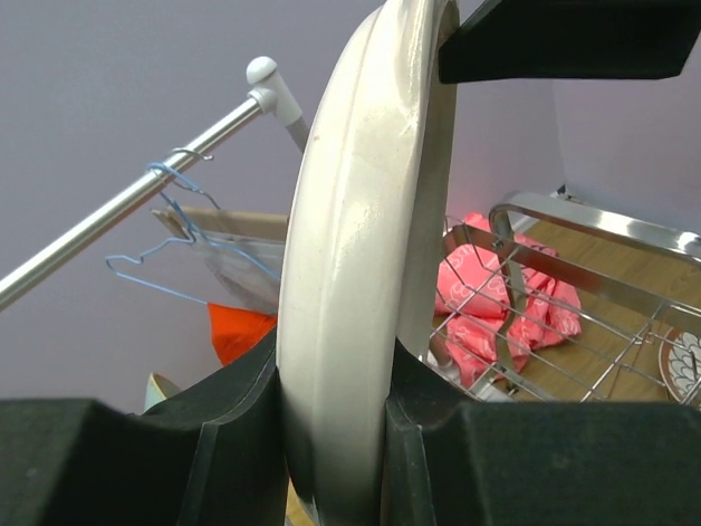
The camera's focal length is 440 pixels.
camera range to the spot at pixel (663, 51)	143 mm
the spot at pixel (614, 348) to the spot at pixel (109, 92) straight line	801 mm
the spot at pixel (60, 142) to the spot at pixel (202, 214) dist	242 mm
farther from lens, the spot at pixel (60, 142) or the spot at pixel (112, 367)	the spot at pixel (112, 367)
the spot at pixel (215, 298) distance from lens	725 mm
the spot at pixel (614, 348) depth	673 mm
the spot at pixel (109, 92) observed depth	540 mm
